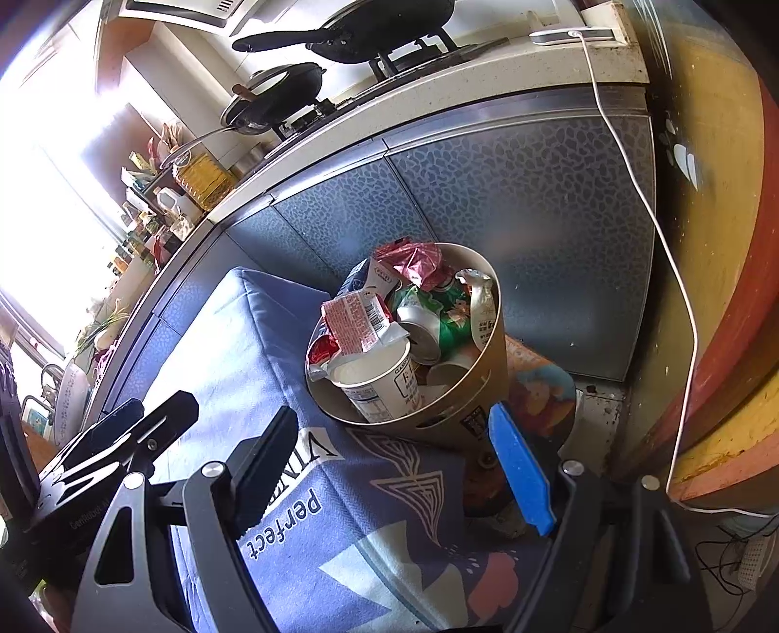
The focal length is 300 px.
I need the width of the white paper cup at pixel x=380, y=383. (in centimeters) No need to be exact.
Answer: 5 centimeters.
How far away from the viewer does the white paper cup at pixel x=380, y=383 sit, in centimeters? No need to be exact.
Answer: 20 centimeters.
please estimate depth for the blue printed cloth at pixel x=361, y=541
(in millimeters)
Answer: 140 millimeters.
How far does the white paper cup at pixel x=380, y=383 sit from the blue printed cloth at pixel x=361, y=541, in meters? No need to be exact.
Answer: 0.11 meters.
